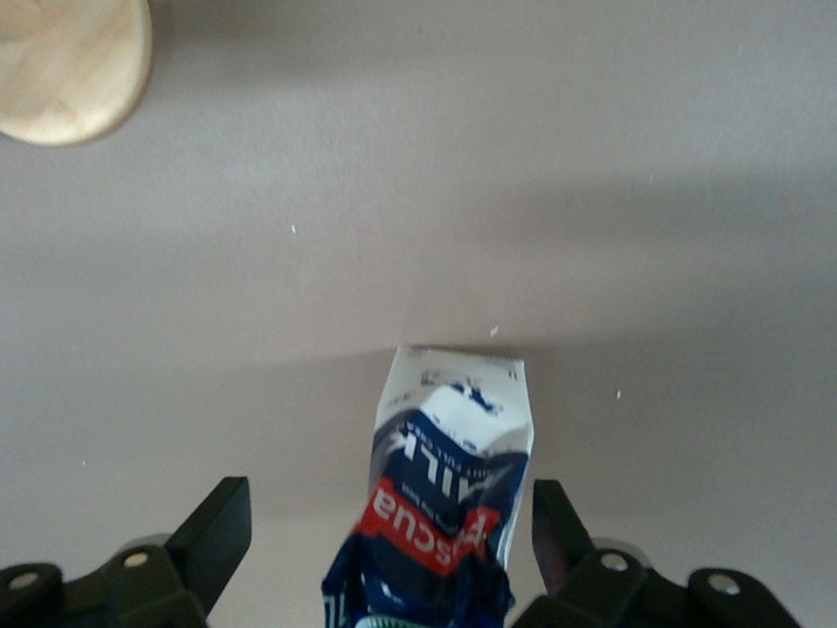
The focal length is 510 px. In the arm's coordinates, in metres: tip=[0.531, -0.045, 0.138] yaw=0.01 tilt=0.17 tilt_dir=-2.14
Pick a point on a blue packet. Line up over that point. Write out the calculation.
Blue packet: pixel (423, 559)
Spot straight below the gripper: (390, 511)
Error right in the picture: about 0.012 m
Error up in the picture: about 0.002 m
Picture right, in the arm's axes = (cos(yaw), sin(yaw)) = (cos(0.01), sin(0.01)) = (1.000, 0.010)
Picture up, in the arm's axes = (-sin(yaw), cos(yaw)) = (-0.010, 1.000)
Move = error right * picture right + error up * picture up = 0.012 * (1.000, 0.010) + 0.002 * (-0.010, 1.000) = (0.012, 0.002) m
Target = tip + move = (0.531, -0.045) + (0.012, 0.002) = (0.543, -0.043) m
Length of the move = sqrt(0.012^2 + 0.002^2) = 0.012 m
Lined up before the move (within 0.02 m)? 0.012 < 0.02, so yes
